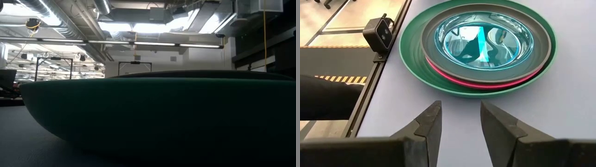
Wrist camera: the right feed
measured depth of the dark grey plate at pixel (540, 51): 22 centimetres
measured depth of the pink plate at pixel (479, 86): 19 centimetres
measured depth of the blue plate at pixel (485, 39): 26 centimetres
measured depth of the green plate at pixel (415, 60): 25 centimetres
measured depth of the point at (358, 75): 131 centimetres
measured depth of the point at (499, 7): 29 centimetres
